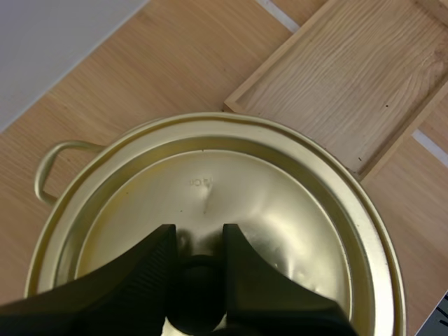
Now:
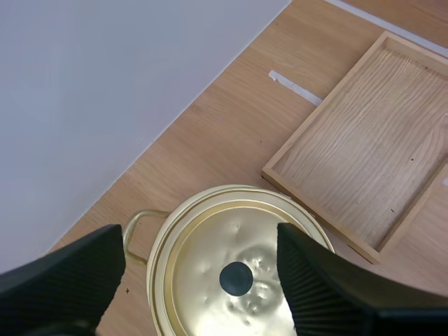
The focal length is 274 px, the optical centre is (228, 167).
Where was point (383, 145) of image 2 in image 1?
[360, 87]
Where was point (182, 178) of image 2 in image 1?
[124, 106]
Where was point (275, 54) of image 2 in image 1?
out of view
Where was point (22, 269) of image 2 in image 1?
on the gripper
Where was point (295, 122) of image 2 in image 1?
[267, 50]
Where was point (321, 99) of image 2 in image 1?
[299, 25]
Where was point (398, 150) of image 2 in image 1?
[374, 94]
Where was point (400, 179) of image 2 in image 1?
[372, 126]
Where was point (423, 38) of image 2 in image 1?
out of view
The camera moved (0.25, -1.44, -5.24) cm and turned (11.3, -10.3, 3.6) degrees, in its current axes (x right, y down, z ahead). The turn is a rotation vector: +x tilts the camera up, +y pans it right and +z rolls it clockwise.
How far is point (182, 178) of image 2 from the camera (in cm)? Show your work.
In image 1: (124, 106)
Lens distortion: small
Without the rotation = (124, 106) rotated by (-11.3, 10.3, -3.6) degrees = (177, 167)
Disparity in y = 167 - 178 = -11 px
Pixels from centre = 167 - 167 = 0 px
Depth = (focal length * move down - pixels from centre * move ahead) / disparity = (274 * (-1.44) - 0 * (-5.24)) / (-11) = (-394.56 - 0) / (-11) = -394.56 / (-11) = 35.9 cm
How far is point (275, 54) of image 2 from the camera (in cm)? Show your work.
In image 1: out of view, so can't triangulate
Depth by eye: about 40.4 cm
